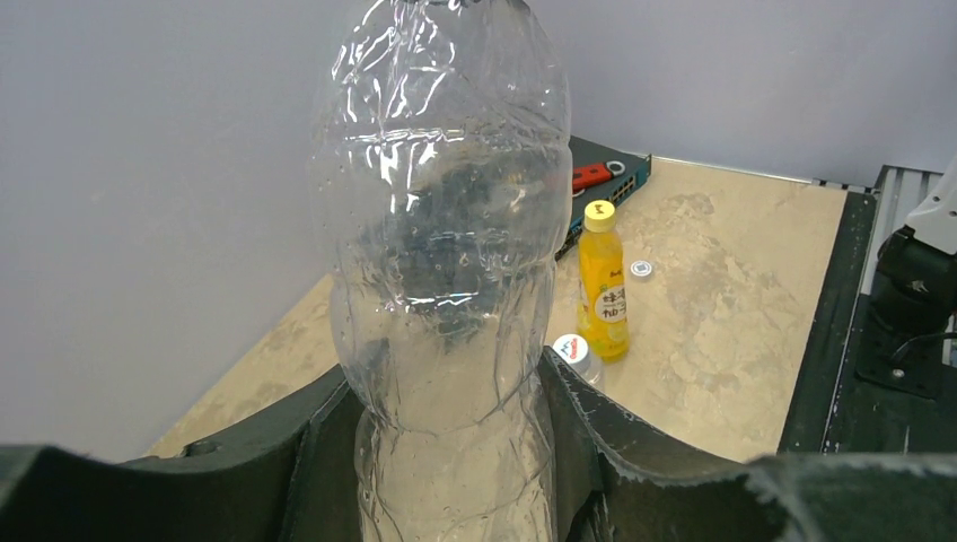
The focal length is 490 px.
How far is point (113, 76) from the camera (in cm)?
53.7
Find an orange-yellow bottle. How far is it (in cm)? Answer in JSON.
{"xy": [603, 309], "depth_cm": 54.2}
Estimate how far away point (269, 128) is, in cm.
70.0
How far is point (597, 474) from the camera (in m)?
0.068
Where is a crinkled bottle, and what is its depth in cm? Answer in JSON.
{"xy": [440, 168], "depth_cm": 8.9}
